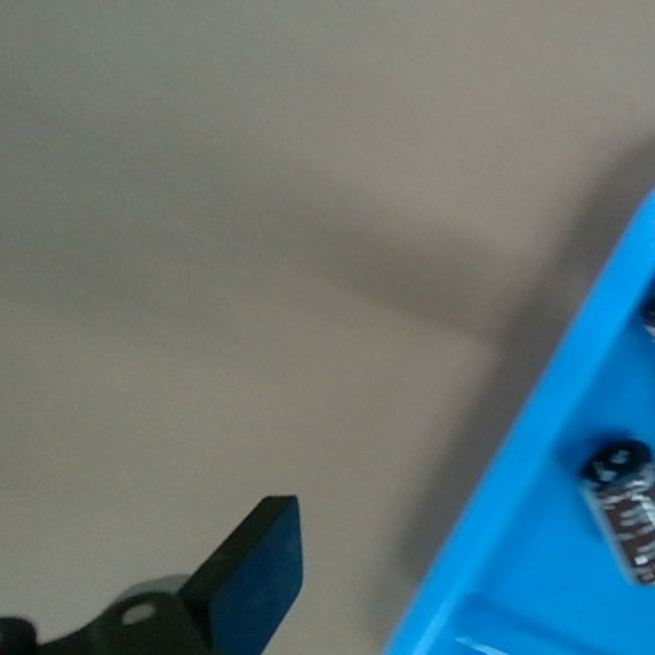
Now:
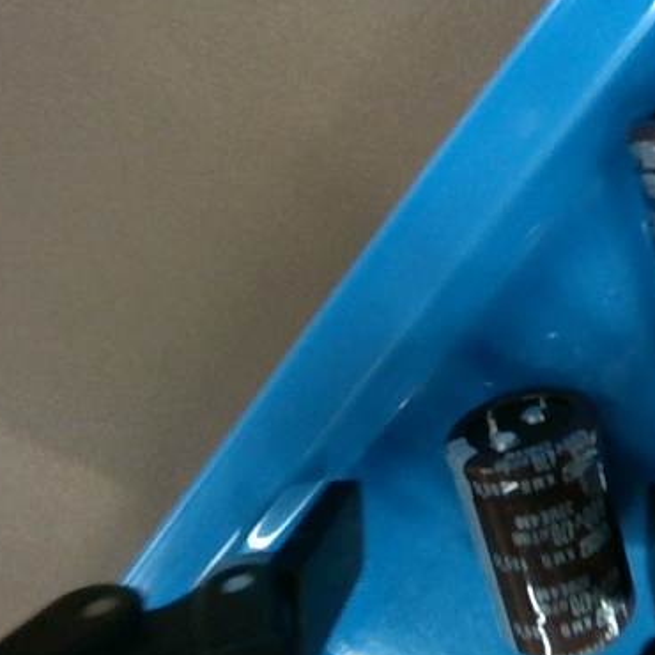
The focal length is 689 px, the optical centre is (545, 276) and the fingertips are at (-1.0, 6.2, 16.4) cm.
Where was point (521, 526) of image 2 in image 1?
[625, 517]
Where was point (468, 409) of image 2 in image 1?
[581, 462]
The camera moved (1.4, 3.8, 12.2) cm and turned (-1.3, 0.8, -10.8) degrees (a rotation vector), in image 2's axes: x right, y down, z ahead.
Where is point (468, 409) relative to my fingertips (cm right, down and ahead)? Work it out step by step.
Same point in image 1: (581, 462)
Lens distortion: small
Corrected for the turn = (581, 462) rotated by (1.3, -0.8, 10.8) degrees = (537, 448)
Disparity in x = 537 − 468 = 69 px
Pixels from centre = 537 − 545 = -8 px
Depth = (focal length × move right − pixels from centre × move ahead) / disparity = (689 × 1.4 − (-8) × 12.2) / 69 = (964.6 − (-97.6)) / 69 = 1062.2 / 69 = 15.4 cm
Right of the camera = (x − centre x) × depth / focal length = (468 − 545) × 15.4 / 689 = -1.7 cm
Down from the camera = (y − centre y) × depth / focal length = (409 − 276) × 15.4 / 689 = 3.0 cm
From the fingertips = (right, down, depth) − fingertips = (-1.7, 3.0, 15.4) − (-1.0, 6.2, 16.4) = (-0.7, -3.2, -1.0) cm
Between the fingers? no
